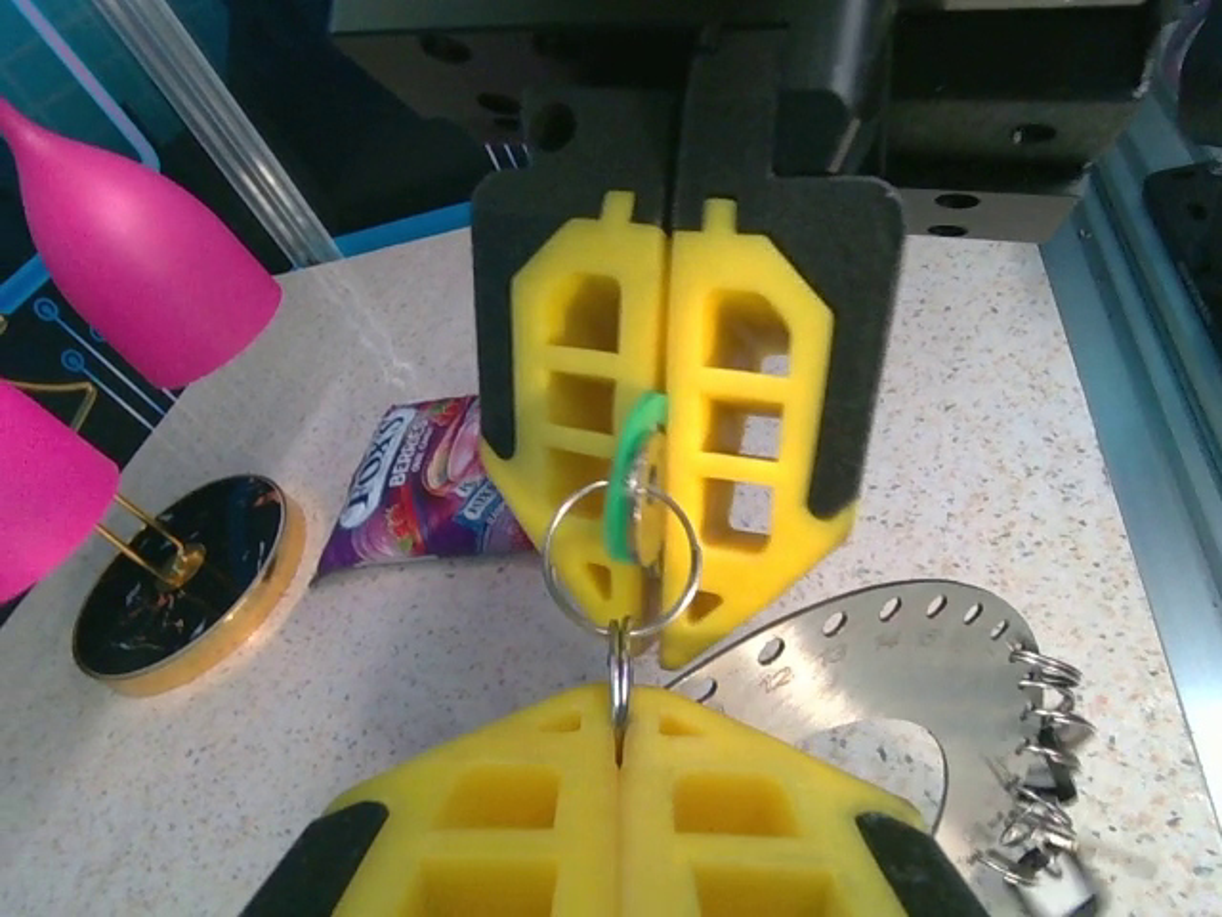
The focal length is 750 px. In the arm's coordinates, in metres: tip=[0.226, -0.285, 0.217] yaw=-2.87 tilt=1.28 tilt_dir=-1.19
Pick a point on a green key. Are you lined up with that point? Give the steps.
Green key: at (636, 446)
Going straight down, the gripper lands: below the image
Error right in the image ≈ 0.010 m
Error up in the image ≈ 0.026 m
Image right, in the arm's axes = (cos(yaw), sin(yaw)) = (cos(-2.87), sin(-2.87)) = (-0.963, -0.268)
Image up, in the arm's axes = (-sin(yaw), cos(yaw)) = (0.268, -0.963)
Move = error right × image right + error up × image up = 0.010 × (-0.963, -0.268) + 0.026 × (0.268, -0.963) = (-0.003, -0.028) m
Target = tip + move = (0.226, -0.285) + (-0.003, -0.028) = (0.223, -0.313) m
Length of the move = √((-0.003)² + (-0.028)²) = 0.028 m
Lined up (within 0.02 m)? 0.028 ≥ 0.02, so no
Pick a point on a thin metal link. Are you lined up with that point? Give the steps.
Thin metal link: at (621, 673)
Going straight down, the gripper lands: below the image
Error right in the image ≈ 0.004 m
Error up in the image ≈ 0.003 m
Image right, in the arm's axes = (cos(yaw), sin(yaw)) = (cos(-2.87), sin(-2.87)) = (-0.963, -0.268)
Image up, in the arm's axes = (-sin(yaw), cos(yaw)) = (0.268, -0.963)
Move = error right × image right + error up × image up = 0.004 × (-0.963, -0.268) + 0.003 × (0.268, -0.963) = (-0.003, -0.004) m
Target = tip + move = (0.226, -0.285) + (-0.003, -0.004) = (0.223, -0.289) m
Length of the move = √((-0.003)² + (-0.004)²) = 0.005 m
Lined up (within 0.02 m)? 0.005 < 0.02, so yes
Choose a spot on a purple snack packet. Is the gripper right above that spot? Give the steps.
Purple snack packet: at (411, 488)
Going straight down, the gripper lands: below the image
Error right in the image ≈ -0.189 m
Error up in the image ≈ 0.245 m
Image right, in the arm's axes = (cos(yaw), sin(yaw)) = (cos(-2.87), sin(-2.87)) = (-0.963, -0.268)
Image up, in the arm's axes = (-sin(yaw), cos(yaw)) = (0.268, -0.963)
Move = error right × image right + error up × image up = -0.189 × (-0.963, -0.268) + 0.245 × (0.268, -0.963) = (0.248, -0.185) m
Target = tip + move = (0.226, -0.285) + (0.248, -0.185) = (0.474, -0.470) m
Length of the move = √(0.248² + (-0.185)²) = 0.309 m
Lined up (within 0.02 m)? 0.309 ≥ 0.02, so no
